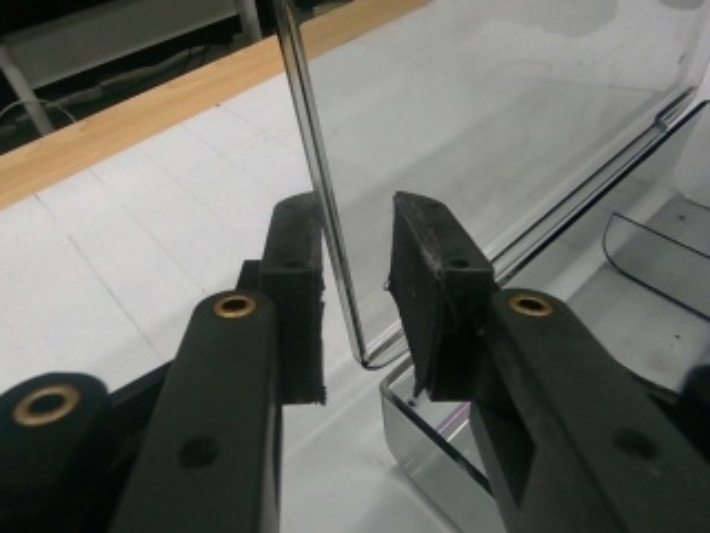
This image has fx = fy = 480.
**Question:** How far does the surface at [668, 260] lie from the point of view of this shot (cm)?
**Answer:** around 20.0cm

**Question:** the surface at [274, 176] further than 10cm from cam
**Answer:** yes

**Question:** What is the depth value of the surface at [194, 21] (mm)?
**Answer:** around 1533mm

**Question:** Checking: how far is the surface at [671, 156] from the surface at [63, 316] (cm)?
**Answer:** around 26.2cm

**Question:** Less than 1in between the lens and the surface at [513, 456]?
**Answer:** no

